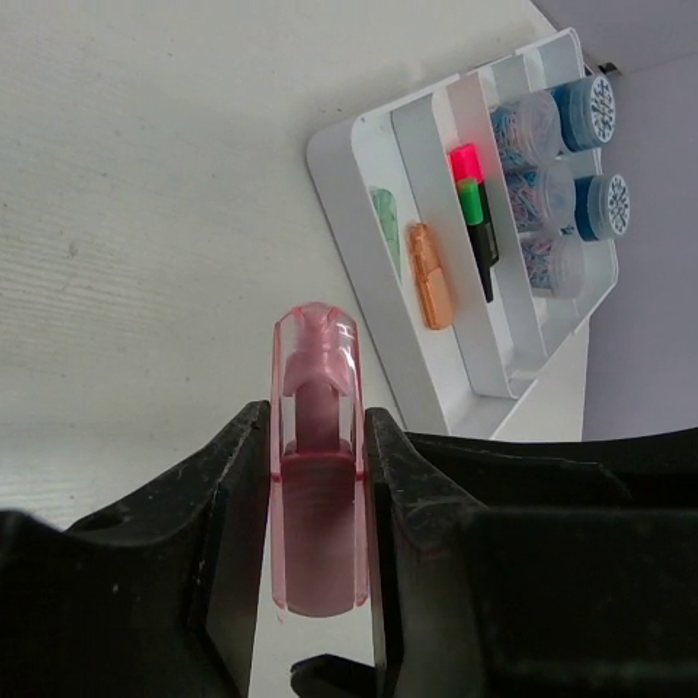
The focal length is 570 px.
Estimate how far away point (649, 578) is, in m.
0.03
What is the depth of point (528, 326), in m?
0.53
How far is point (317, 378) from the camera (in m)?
0.14
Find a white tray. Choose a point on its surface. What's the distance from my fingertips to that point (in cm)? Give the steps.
Where the fingertips would meet: pixel (319, 418), depth ≈ 14.9 cm
White tray: pixel (458, 378), depth ≈ 49.7 cm
Ahead = object depth - fingertip depth = 49.7 - 14.9 = 34.8 cm
Right of the fingertips ≈ 10.9 cm
Down from the fingertips ≈ 0.4 cm
Total distance = sqrt(ahead^2 + right^2 + down^2) = sqrt(34.8^2 + 10.9^2 + 0.4^2) = 36.5 cm
